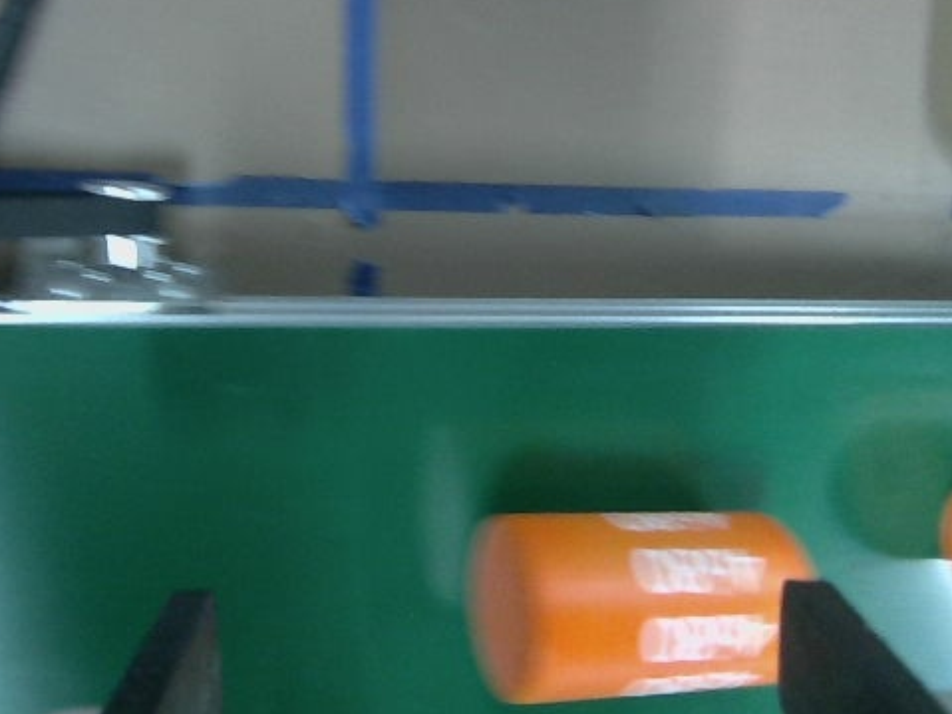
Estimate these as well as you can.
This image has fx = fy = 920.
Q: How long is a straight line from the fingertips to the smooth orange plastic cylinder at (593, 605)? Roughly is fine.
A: 9 centimetres
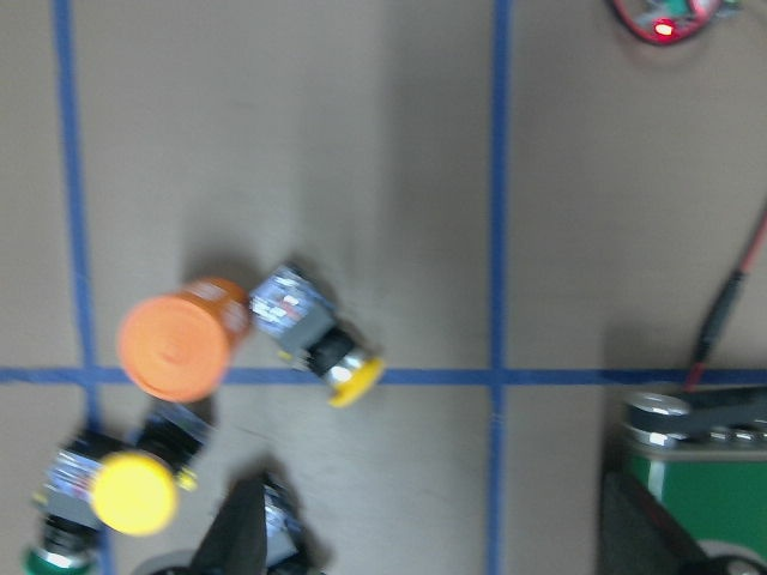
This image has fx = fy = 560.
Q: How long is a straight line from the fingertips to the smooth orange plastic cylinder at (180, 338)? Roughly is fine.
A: 14 centimetres
